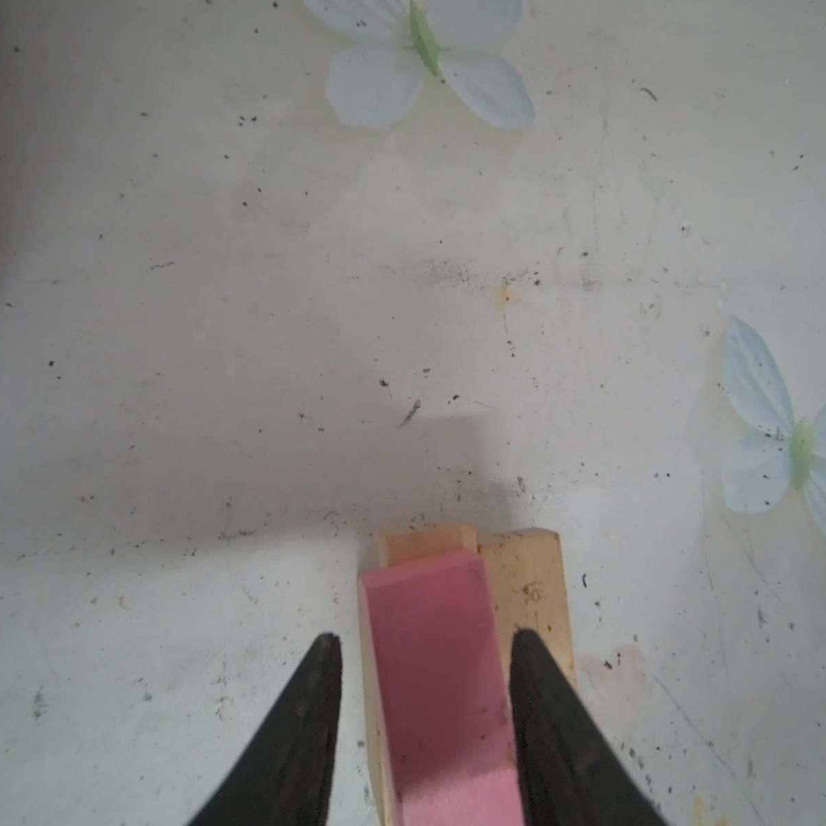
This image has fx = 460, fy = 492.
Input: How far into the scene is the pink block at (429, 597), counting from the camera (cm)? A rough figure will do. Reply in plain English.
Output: The distance from the camera to the pink block at (429, 597) is 10 cm.
